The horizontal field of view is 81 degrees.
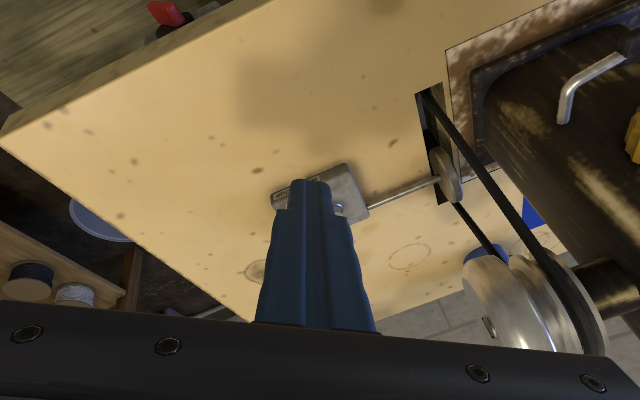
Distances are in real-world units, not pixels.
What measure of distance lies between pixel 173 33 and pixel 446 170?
269 mm

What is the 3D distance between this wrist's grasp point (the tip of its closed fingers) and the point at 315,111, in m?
0.136

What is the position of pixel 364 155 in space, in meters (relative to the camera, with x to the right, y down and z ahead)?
(0.044, -0.044, 0.369)

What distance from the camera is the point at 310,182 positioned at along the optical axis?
20.0 centimetres

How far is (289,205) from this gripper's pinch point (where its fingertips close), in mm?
41

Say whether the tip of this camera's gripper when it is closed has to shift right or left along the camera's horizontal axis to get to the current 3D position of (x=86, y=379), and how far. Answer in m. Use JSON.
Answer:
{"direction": "left", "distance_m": 0.030}

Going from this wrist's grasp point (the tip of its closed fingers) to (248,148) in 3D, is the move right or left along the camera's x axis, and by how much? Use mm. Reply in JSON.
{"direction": "left", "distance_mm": 57}

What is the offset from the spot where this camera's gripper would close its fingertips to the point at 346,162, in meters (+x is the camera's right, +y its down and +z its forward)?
(0.033, -0.037, 0.163)

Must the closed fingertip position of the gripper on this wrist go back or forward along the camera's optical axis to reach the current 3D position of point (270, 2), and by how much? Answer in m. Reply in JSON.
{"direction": "forward", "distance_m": 0.044}

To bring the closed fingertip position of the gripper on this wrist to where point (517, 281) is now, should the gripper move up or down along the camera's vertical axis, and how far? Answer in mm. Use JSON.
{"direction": "down", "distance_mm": 48}

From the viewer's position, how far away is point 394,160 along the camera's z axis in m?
0.383

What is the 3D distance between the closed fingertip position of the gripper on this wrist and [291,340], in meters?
0.137

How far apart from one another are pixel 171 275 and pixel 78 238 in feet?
1.371

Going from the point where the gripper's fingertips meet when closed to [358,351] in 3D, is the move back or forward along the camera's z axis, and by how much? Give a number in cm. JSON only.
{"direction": "back", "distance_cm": 13.5}

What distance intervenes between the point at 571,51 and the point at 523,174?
10.4 cm

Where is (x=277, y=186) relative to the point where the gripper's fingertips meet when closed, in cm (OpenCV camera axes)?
(-3.6, -1.4, 16.7)

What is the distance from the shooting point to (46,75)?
0.483 m

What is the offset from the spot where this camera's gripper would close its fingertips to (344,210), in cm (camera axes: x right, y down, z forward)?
(3.2, 1.1, 18.7)

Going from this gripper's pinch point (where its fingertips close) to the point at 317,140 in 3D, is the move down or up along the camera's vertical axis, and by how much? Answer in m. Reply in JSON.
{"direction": "up", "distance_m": 0.055}

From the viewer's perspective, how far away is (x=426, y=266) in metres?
0.556
